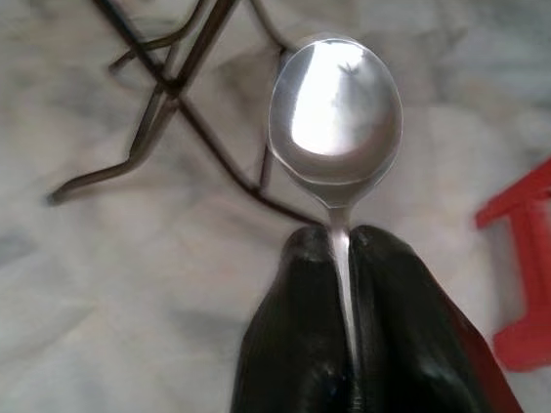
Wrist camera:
Question: Does pixel [211, 28] appear deeper in the image than the metal spoon at pixel [335, 112]?
[A] Yes [B] No
Answer: A

Question: How far apart, point to point, are pixel [211, 28] and the metal spoon at pixel [335, 112]?
[A] 447 millimetres [B] 229 millimetres [C] 874 millimetres
Answer: A

Question: How much farther than pixel [293, 123] is pixel [113, 328] from the camera?
[A] 600 millimetres [B] 1213 millimetres
Answer: A

Question: Give me the range from the camera to pixel [81, 216].
[A] 1900 millimetres [B] 1255 millimetres [C] 829 millimetres [D] 548 millimetres
Answer: C

